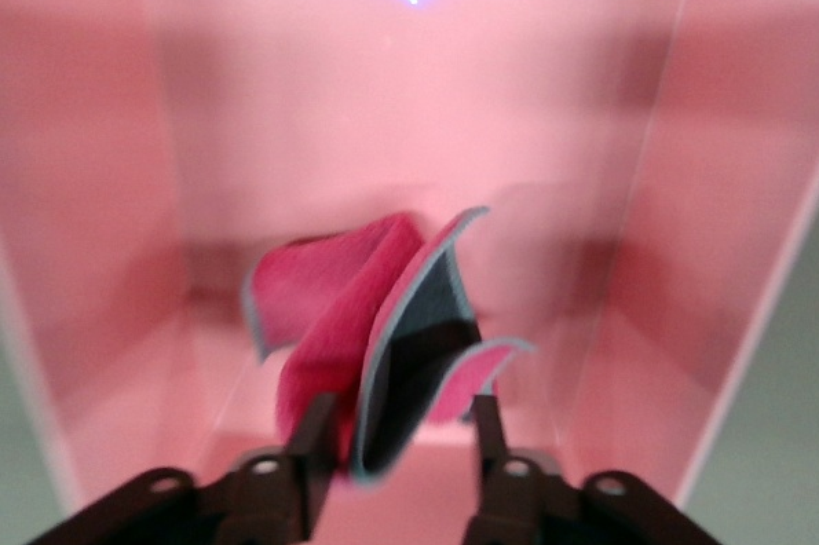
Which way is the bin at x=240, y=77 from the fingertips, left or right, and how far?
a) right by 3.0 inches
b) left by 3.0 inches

b

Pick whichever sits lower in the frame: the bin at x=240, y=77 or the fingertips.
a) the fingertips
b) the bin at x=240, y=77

a

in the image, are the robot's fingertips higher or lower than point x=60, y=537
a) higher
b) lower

a

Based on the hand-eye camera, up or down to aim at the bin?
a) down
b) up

b

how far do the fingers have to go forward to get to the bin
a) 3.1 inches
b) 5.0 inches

a

